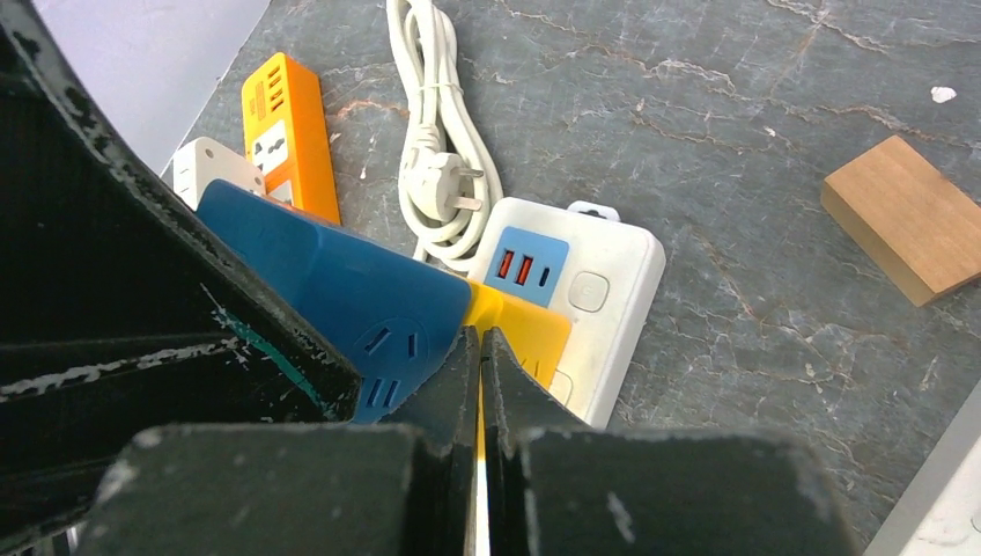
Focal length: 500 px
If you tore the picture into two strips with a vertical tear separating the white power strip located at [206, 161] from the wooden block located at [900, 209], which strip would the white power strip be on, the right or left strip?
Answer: left
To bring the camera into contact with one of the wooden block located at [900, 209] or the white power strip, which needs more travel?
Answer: the white power strip
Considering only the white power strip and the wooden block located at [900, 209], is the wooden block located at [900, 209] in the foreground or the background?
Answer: the foreground
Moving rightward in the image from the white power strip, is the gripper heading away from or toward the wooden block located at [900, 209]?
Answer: toward
